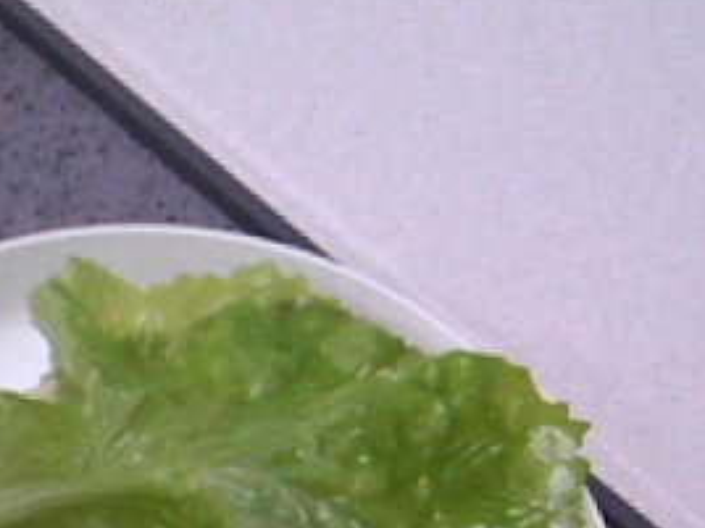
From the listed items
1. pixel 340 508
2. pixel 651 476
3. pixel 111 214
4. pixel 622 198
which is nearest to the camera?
pixel 340 508

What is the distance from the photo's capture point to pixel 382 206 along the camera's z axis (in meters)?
0.332

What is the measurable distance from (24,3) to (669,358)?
0.191m

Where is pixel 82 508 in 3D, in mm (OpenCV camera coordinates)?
(-48, 44, 229)

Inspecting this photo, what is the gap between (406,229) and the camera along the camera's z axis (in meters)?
0.329

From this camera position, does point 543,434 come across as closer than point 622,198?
Yes

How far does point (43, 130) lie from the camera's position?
0.333 metres

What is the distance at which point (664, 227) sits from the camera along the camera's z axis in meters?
0.347

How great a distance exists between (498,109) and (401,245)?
60 mm

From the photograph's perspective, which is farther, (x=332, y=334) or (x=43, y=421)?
(x=332, y=334)

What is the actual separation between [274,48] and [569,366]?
12.0cm

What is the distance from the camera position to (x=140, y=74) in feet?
1.122

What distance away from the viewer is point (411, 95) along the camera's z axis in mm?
358

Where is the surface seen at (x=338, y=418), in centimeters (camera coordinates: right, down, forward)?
(-0.3, 3.0, 24.8)

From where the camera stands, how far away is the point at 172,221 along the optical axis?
0.323m

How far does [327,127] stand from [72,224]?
0.073 metres

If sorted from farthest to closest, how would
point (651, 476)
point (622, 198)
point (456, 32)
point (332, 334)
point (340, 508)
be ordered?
point (456, 32) → point (622, 198) → point (651, 476) → point (332, 334) → point (340, 508)

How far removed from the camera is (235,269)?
11.67 inches

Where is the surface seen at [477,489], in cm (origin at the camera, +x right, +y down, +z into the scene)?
(2.4, 4.3, 24.5)

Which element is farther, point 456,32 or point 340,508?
point 456,32

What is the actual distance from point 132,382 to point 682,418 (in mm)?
135

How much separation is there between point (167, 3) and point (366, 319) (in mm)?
119

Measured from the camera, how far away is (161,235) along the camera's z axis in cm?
29.1
